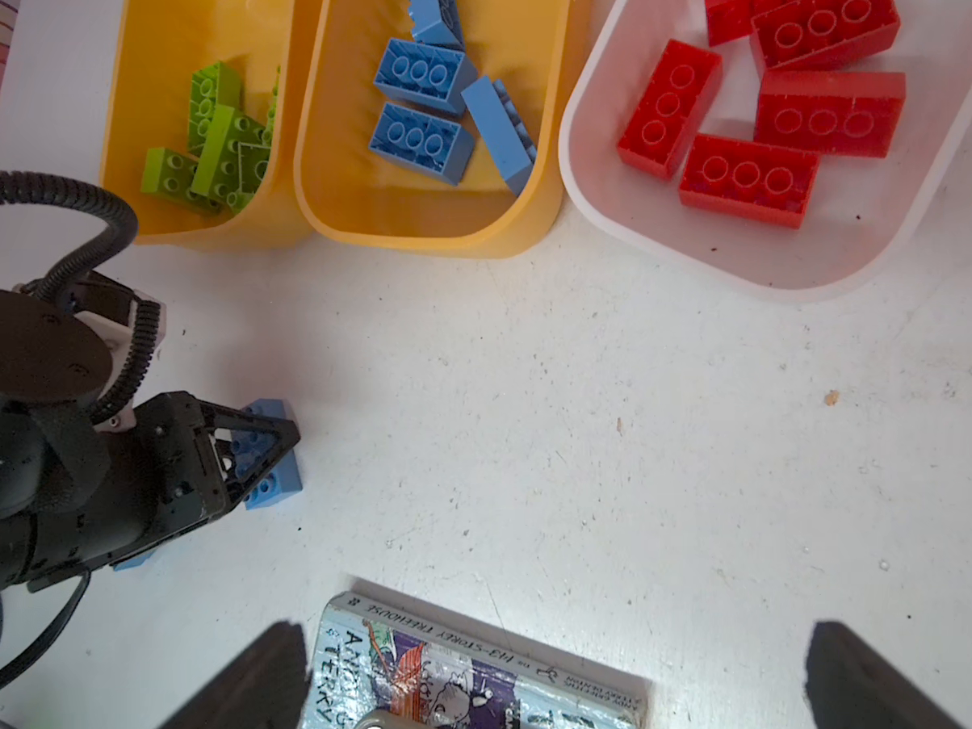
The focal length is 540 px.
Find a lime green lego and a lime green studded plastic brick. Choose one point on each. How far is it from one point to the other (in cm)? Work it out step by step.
Lime green lego: at (216, 81), depth ~ 41.7 cm
Lime green studded plastic brick: at (232, 128), depth ~ 39.7 cm
Difference in the image plane ~ 4.9 cm
Depth difference = 41.7 - 39.7 = 2.0 cm
Total distance = sqrt(difference in the image plane**2 + depth difference**2) = sqrt(4.9**2 + 2.0**2) = 5.3 cm
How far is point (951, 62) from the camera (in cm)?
27.1
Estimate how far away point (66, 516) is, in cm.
24.1
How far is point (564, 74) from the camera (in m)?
0.284
